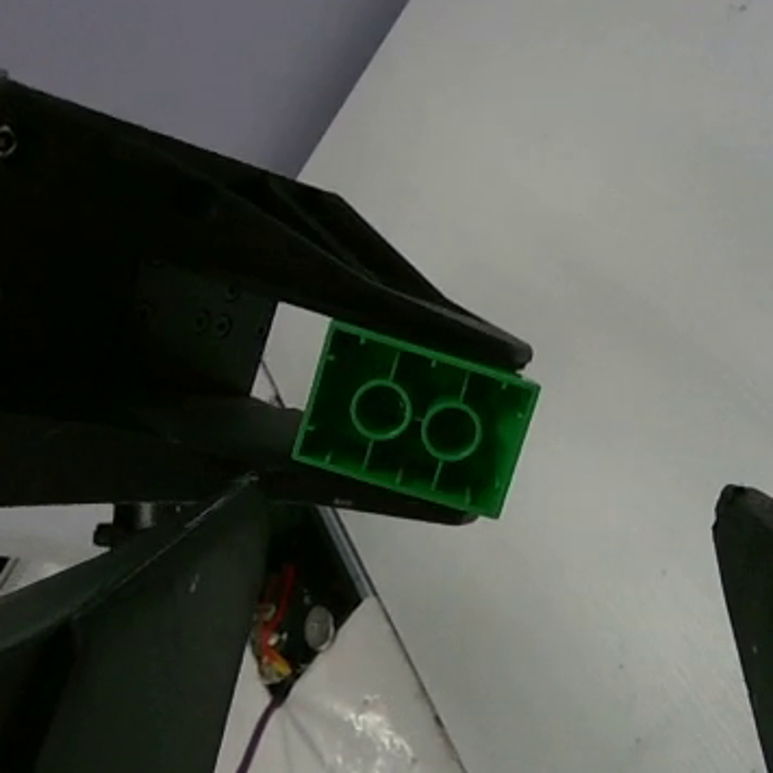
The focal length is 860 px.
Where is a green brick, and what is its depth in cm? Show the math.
Position in the image: (424, 424)
Endpoints: (313, 390), (519, 452)
Size in the image = sqrt((519 - 313)**2 + (452 - 390)**2) = 215 px
Physical size ~ 4.7 cm
Depth = focal length * physical size / size in the image = 860 * 4.7 / 215 = 18.8 cm
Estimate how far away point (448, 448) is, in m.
0.188
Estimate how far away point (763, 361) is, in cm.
41.6
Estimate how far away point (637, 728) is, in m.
0.419
